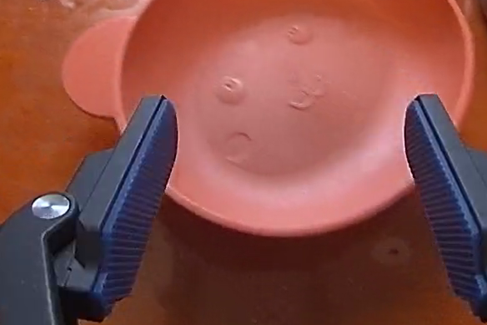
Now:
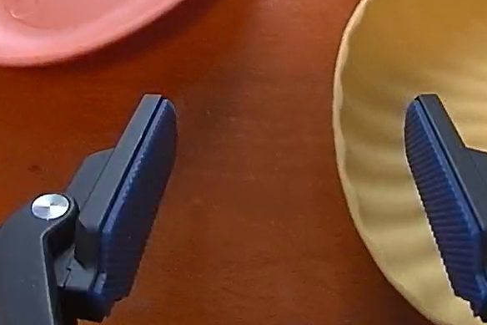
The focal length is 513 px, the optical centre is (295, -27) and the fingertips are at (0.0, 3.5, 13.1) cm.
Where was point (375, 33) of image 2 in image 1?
out of view
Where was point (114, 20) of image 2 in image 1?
[348, 191]
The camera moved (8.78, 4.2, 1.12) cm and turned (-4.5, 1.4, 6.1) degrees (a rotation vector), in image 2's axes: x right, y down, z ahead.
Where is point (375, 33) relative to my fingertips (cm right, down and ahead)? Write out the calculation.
Match in image 1: out of view, so can't triangulate
Depth ~ 16.3 cm
Right of the camera = (x - centre x) * depth / focal length = (375 - 295) * 16.3 / 513 = 2.5 cm
Down from the camera = (y - centre y) * depth / focal length = (33 - (-27)) * 16.3 / 513 = 1.9 cm
From the fingertips = (right, down, depth) - fingertips = (2.5, 1.9, 16.3) - (0.0, 3.5, 13.1) = (2.5, -1.6, 3.2) cm
Would closing now pinch that exact spot? no
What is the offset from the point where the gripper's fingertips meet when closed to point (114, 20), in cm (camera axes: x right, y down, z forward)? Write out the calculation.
Match in image 1: (348, 191)
Lens distortion: large, but it has little effect on this depth
Corrected for the turn = (348, 191) rotated by (4.5, -1.4, -6.1) degrees = (354, 139)
Parallax in x = 354 - 114 = 240 px
Pixels from centre = 354 - 295 = 59 px
Depth = (focal length * move right - pixels from centre * move ahead) / parallax = (513 * 8.78 - 59 * 1.12) / 240 = (4504.14 - 66.08) / 240 = 4438.06 / 240 = 18.5 cm
Right of the camera ~ -6.8 cm
Down from the camera ~ 1.8 cm
From the fingertips = (right, down, depth) - fingertips = (-6.8, 1.8, 18.5) - (0.0, 3.5, 13.1) = (-6.8, -1.7, 5.4) cm
Would closing now pinch that exact spot? no
